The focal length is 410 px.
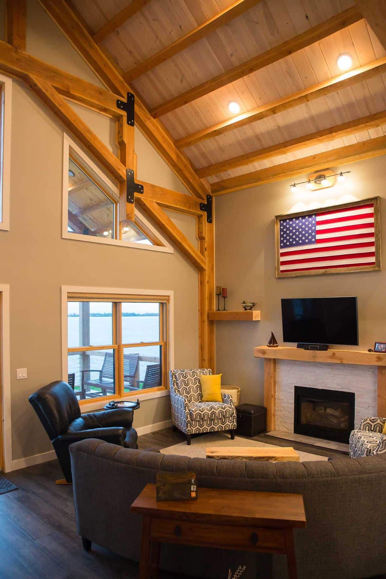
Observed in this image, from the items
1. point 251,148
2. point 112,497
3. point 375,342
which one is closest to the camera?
point 112,497

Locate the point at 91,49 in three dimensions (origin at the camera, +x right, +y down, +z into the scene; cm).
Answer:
(-133, -315, 541)

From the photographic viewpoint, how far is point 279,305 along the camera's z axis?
6.21 metres

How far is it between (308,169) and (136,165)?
8.11 ft

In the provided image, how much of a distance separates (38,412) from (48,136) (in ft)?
10.3

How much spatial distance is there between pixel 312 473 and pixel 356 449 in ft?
6.05

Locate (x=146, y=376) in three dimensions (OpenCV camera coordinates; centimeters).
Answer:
(-69, 128, 608)

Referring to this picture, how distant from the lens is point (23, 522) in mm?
3279

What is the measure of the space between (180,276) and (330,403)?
2872 millimetres

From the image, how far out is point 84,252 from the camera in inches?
205

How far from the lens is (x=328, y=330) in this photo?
5.50 m

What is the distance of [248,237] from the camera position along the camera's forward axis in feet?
21.7

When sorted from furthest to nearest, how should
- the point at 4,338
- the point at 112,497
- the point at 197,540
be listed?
the point at 4,338
the point at 112,497
the point at 197,540

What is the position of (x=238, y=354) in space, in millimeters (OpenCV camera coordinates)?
(737, 1055, 6668)

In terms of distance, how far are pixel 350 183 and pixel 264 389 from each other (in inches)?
125

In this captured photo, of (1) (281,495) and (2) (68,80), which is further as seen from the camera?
(2) (68,80)

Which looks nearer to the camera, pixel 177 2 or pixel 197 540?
pixel 197 540

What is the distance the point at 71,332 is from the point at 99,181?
204cm

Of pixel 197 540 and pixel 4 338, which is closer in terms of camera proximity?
pixel 197 540

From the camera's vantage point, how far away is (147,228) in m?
6.08

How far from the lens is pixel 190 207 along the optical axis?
22.0 feet

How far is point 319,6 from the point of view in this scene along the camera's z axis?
13.8 feet

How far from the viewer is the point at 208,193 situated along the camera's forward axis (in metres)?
7.10
